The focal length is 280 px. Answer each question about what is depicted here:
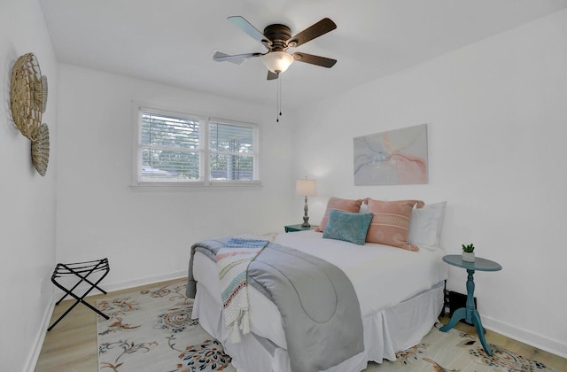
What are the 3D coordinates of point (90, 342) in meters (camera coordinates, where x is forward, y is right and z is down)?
(2.25, -1.57, 1.27)

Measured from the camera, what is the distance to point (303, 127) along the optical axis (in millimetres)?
4766

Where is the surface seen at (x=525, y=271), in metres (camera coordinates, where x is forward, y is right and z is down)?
(2.31, 2.02, 0.71)

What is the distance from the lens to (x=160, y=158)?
12.3ft

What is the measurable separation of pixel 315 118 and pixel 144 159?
2.62m

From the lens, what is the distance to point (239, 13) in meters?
2.20

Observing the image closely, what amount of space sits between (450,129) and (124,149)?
3747 mm

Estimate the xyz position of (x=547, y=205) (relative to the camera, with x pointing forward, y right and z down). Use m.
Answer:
(2.21, 2.11, 0.16)

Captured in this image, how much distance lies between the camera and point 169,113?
378 centimetres

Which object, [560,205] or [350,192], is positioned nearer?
[560,205]

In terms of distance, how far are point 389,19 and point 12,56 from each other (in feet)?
8.28

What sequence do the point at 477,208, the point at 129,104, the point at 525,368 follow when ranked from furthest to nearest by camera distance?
the point at 129,104 > the point at 477,208 > the point at 525,368

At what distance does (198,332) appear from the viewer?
7.86 feet

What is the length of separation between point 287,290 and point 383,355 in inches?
40.5

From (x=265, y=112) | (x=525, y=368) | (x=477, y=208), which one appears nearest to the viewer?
(x=525, y=368)

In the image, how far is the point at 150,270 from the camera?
3607 millimetres

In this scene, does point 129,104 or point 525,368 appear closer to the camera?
point 525,368

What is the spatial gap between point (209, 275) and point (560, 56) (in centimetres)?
329

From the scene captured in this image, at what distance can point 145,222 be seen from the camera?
359cm

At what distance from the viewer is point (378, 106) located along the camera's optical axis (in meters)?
3.52

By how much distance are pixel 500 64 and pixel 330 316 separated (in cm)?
265

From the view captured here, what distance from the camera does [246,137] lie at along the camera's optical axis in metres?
4.54

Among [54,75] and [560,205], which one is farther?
[54,75]
